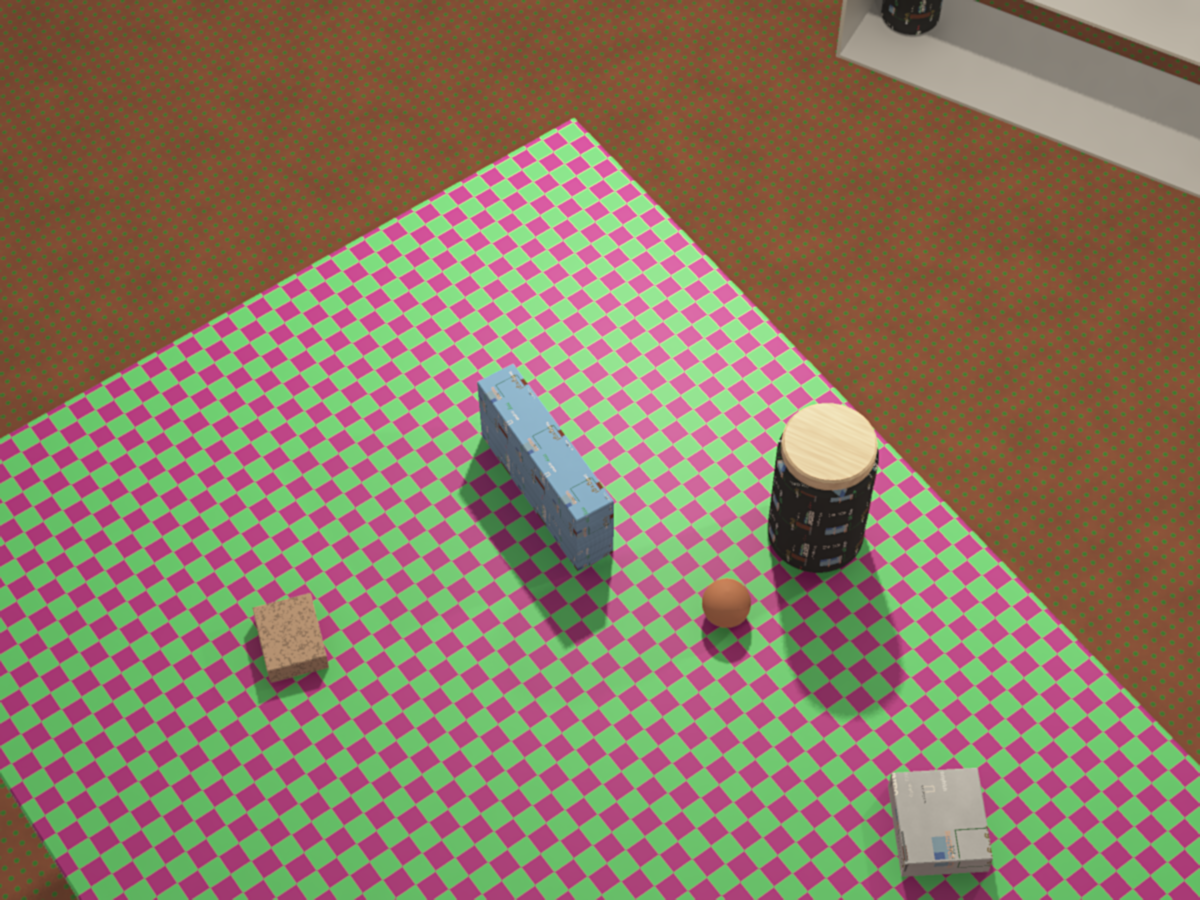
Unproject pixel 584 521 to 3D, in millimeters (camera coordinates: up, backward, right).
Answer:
(-61, -1854, -13)

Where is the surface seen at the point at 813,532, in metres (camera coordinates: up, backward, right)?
(-0.070, -1.855, 0.182)

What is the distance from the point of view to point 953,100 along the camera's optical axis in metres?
3.13

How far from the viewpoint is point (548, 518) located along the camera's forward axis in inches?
75.71

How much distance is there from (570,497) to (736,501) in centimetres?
18.0

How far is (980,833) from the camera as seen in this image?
1.76 metres

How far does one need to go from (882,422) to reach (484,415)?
1.00 metres

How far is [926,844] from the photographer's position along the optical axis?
1.75m

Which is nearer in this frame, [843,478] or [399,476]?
[843,478]

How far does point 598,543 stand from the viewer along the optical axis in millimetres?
1900

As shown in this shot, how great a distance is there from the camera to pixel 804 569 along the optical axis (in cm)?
191.0

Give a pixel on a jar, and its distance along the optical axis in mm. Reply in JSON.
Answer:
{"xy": [822, 488], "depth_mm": 1800}

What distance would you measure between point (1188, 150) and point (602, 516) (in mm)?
1549

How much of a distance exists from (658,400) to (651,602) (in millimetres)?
214

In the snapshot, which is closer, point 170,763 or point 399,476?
point 170,763

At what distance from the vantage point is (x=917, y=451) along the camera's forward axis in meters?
2.81

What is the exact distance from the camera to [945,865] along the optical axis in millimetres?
1750

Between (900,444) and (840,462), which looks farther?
(900,444)
